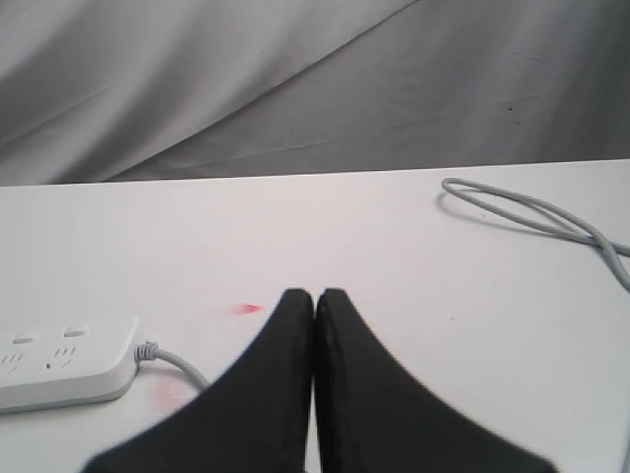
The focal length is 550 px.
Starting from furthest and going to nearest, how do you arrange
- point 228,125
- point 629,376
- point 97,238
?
point 228,125 > point 97,238 > point 629,376

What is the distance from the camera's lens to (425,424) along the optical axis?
0.223ft

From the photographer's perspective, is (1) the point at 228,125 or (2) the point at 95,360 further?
(1) the point at 228,125

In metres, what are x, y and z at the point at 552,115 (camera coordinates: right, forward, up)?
(0.510, 1.192, 0.260)

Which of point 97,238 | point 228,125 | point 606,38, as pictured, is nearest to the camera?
point 97,238

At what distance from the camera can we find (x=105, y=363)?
1.356ft

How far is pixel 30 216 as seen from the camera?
2.431ft

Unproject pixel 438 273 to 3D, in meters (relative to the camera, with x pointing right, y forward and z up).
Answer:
(0.111, 0.507, -0.033)

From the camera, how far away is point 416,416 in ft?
0.230

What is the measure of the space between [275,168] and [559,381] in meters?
1.011

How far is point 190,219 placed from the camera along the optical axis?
66.9cm

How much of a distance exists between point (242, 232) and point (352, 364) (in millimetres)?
543

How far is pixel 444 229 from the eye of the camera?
57.2cm

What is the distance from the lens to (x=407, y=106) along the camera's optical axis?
1.222 m

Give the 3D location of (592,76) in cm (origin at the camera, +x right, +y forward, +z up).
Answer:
(57.0, 114.0, 33.0)

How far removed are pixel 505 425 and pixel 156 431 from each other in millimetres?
340

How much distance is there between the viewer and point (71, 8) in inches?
46.30

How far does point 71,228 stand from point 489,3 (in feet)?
2.965

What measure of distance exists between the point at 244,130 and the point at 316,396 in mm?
1224

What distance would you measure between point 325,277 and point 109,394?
209mm

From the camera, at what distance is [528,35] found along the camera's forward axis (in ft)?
3.695

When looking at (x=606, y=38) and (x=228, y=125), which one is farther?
(x=228, y=125)

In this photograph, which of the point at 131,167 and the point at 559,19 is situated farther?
the point at 131,167
